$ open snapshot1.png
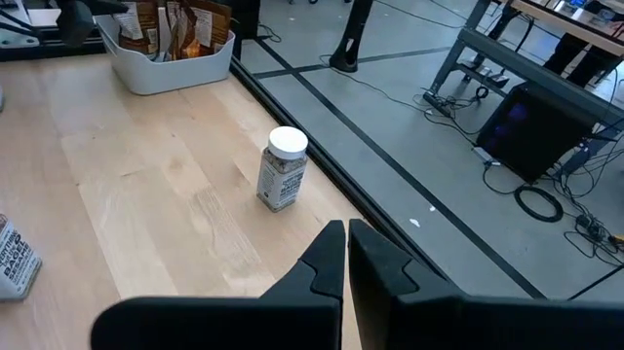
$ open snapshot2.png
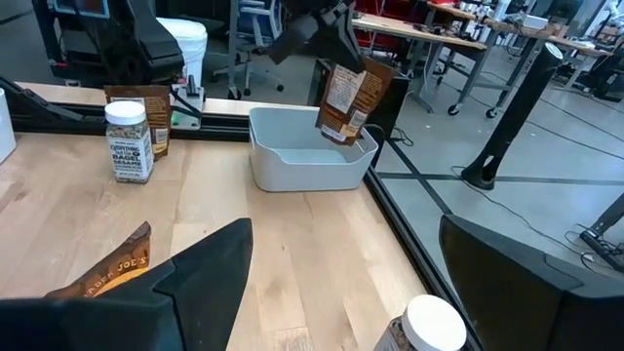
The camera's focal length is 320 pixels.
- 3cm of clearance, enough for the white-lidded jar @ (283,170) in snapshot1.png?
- No.
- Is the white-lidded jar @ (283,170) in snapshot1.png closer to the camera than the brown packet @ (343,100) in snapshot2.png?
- Yes.
